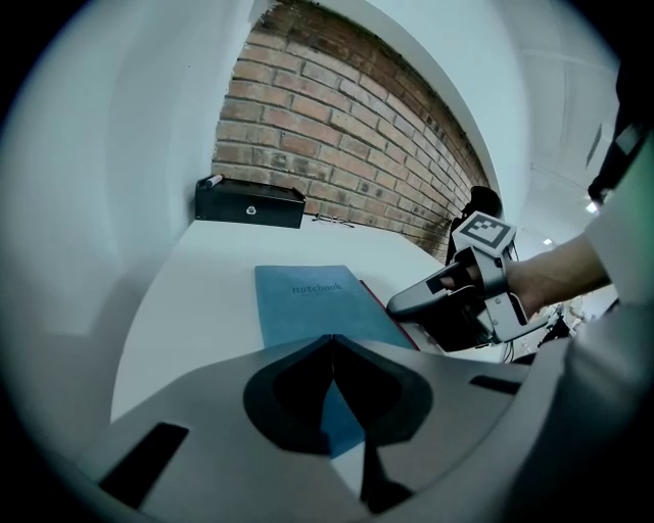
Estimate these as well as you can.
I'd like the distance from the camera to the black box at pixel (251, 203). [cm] 30.2
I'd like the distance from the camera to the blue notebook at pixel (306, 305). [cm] 17.0
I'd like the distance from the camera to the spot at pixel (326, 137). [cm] 40.1
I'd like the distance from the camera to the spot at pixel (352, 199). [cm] 56.0
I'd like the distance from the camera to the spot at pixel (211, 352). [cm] 10.1
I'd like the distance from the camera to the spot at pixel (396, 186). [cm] 60.9
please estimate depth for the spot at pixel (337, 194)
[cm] 52.6
